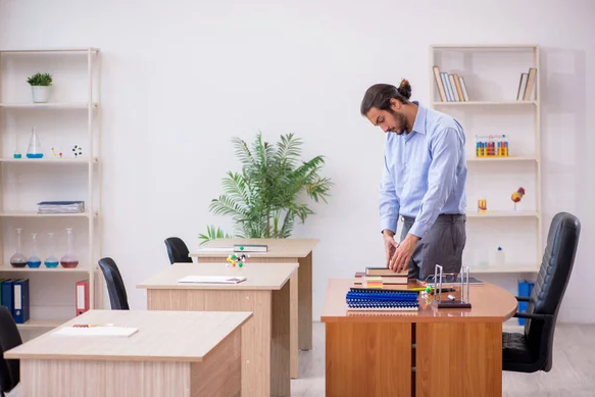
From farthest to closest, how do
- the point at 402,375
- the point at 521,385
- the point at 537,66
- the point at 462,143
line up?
the point at 537,66, the point at 521,385, the point at 462,143, the point at 402,375

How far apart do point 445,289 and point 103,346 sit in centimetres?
157

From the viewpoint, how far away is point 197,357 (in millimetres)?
2529

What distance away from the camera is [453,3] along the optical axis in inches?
293

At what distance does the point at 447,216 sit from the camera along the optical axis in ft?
13.0

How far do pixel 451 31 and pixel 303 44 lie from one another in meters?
1.35

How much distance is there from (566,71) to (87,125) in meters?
4.43

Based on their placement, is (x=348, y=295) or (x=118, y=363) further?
(x=348, y=295)

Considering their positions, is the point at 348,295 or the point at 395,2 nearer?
the point at 348,295

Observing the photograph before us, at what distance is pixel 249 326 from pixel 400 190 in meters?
1.04

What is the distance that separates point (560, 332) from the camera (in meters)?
7.04

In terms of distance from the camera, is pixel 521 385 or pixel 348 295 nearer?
pixel 348 295

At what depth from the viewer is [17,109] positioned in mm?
7724

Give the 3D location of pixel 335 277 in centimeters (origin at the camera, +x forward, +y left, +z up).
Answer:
(754, -35, -72)

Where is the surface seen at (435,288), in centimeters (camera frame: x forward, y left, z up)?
(344, -58, -38)

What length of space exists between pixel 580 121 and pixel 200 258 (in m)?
3.88

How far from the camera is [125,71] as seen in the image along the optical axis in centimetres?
765

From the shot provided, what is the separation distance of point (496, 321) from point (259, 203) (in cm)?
419

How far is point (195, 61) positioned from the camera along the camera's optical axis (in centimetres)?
764

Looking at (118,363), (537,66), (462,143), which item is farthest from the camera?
(537,66)

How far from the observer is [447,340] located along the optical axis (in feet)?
10.2

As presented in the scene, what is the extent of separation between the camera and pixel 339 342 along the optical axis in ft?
10.3

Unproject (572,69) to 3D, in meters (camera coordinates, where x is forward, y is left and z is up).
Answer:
(7.40, -2.47, 1.16)
